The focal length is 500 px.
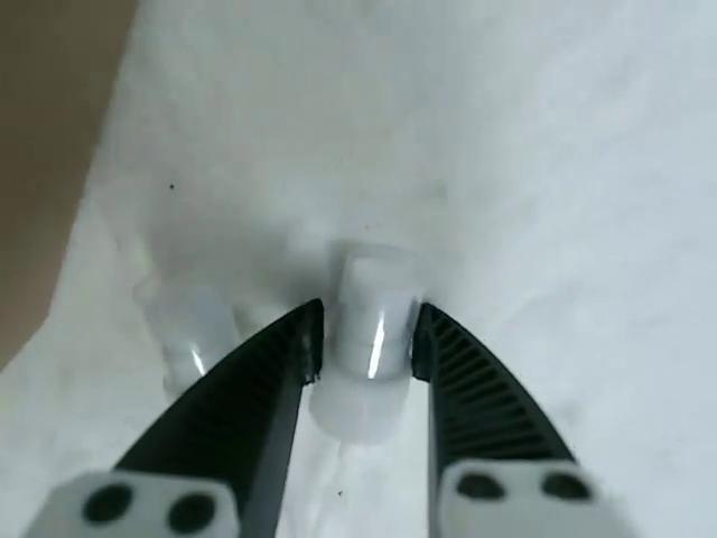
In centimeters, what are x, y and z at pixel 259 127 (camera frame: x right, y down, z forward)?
(-2.7, -3.4, 12.2)

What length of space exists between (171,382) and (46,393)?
0.045 metres

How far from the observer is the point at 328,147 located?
12.3 centimetres

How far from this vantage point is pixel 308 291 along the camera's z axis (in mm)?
143

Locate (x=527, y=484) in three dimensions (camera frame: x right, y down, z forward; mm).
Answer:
(24, 33, 78)

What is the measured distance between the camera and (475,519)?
0.241 ft

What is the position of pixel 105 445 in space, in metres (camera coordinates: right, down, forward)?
(-0.090, 0.060, 0.173)

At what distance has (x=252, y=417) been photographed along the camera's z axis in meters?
0.097

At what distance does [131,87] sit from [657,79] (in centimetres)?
12.1

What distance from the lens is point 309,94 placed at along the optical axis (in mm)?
118

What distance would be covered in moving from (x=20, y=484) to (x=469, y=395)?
0.176 m

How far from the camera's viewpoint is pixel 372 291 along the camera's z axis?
0.132 m

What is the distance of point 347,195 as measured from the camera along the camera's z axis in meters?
0.128

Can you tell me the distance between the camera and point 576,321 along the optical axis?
0.141 m

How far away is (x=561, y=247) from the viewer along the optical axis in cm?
13.1

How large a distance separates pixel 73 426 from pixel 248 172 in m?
0.112

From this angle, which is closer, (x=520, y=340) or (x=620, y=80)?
(x=620, y=80)

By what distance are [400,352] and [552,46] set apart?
3.23 inches

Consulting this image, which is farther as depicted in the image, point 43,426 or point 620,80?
point 43,426

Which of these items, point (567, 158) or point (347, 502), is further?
point (347, 502)

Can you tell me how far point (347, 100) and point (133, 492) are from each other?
8.9 cm
